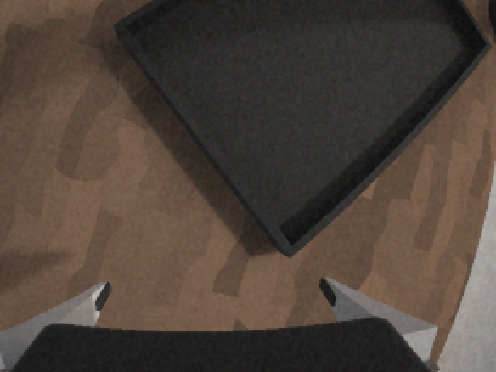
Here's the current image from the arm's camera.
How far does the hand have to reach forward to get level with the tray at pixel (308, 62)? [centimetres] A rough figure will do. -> Roughly 15 centimetres
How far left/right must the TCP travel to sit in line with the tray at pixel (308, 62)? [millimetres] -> Right: 73 millimetres
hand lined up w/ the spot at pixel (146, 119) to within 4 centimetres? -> Nope
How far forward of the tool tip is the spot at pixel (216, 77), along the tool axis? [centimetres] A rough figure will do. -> Roughly 14 centimetres
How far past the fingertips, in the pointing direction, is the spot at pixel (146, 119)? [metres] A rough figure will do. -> Roughly 0.13 metres
